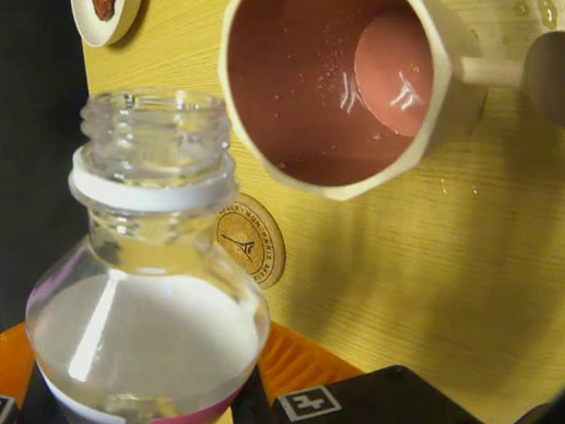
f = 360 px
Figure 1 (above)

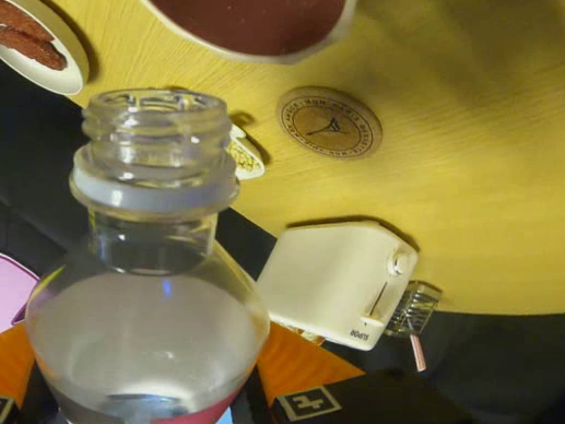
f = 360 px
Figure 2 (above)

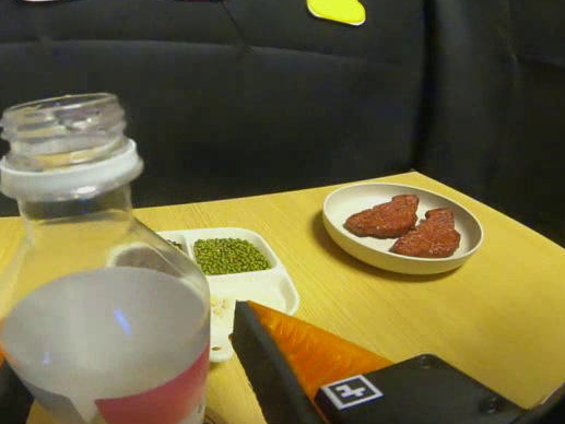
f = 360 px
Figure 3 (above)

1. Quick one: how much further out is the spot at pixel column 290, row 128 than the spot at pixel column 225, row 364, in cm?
About 41.6 centimetres
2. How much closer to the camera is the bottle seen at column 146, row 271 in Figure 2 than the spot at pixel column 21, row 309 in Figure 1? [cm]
47.6 centimetres
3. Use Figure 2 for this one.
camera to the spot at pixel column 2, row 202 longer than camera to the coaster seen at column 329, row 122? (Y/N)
Y
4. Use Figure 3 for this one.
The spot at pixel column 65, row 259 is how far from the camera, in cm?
About 7.7 centimetres
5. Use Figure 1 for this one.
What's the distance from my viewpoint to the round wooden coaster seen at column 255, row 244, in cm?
About 30.6 centimetres
